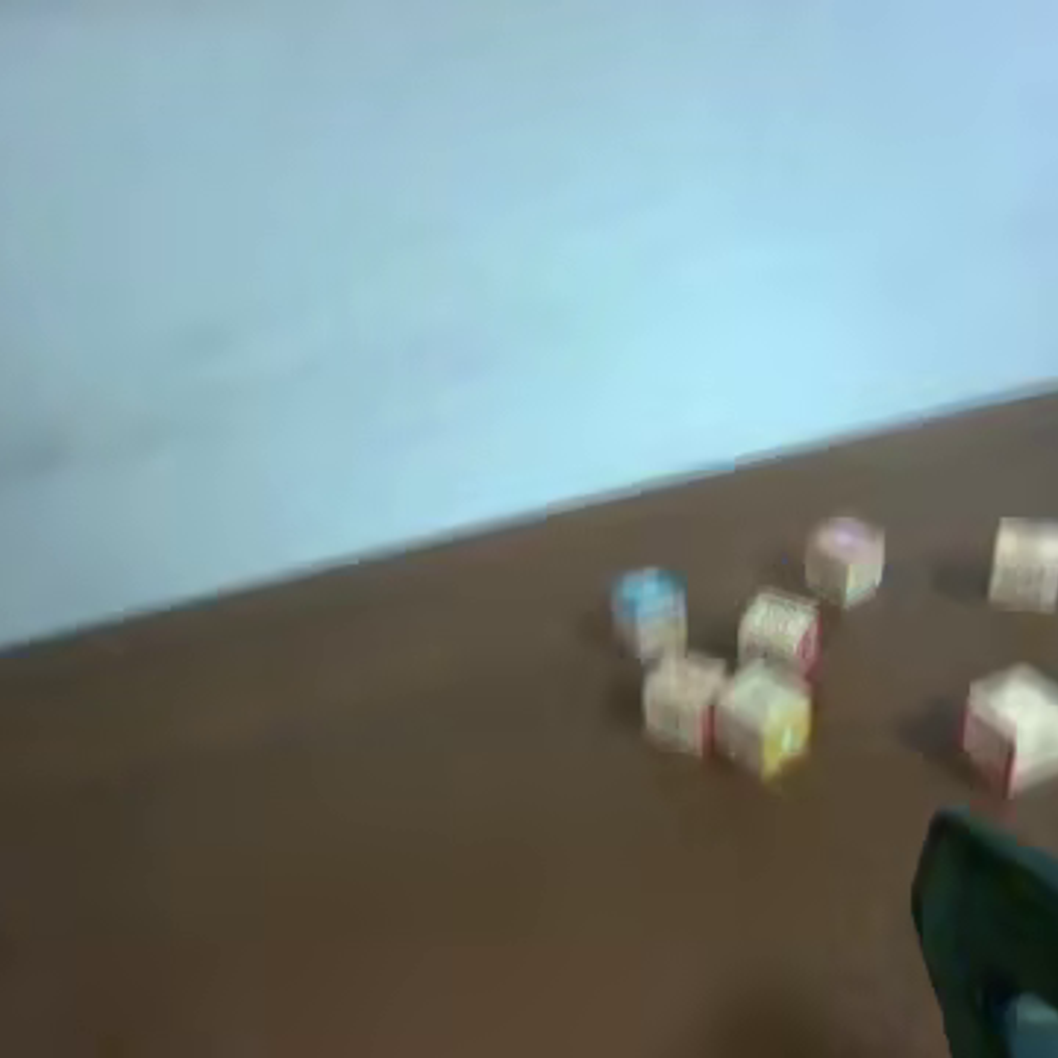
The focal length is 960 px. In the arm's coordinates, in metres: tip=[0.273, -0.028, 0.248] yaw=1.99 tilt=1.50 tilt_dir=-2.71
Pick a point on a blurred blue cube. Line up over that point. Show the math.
Blurred blue cube: at (648, 609)
Spot straight below the gripper: below the picture
Gap right in the picture: about 0.062 m
Gap up in the picture: about 0.352 m
Picture right, in the arm's axes = (cos(yaw), sin(yaw)) = (cos(1.99), sin(1.99)) = (-0.407, 0.913)
Picture up, in the arm's axes = (-sin(yaw), cos(yaw)) = (-0.913, -0.407)
Move = gap right * picture right + gap up * picture up = 0.062 * (-0.407, 0.913) + 0.352 * (-0.913, -0.407) = (-0.347, -0.087) m
Goal = tip + move = (0.273, -0.028) + (-0.347, -0.087) = (-0.074, -0.115) m
Length of the move = sqrt((-0.347)^2 + (-0.087)^2) = 0.358 m
Lined up before the move (within 0.02 m)? 0.358 >= 0.02, so no
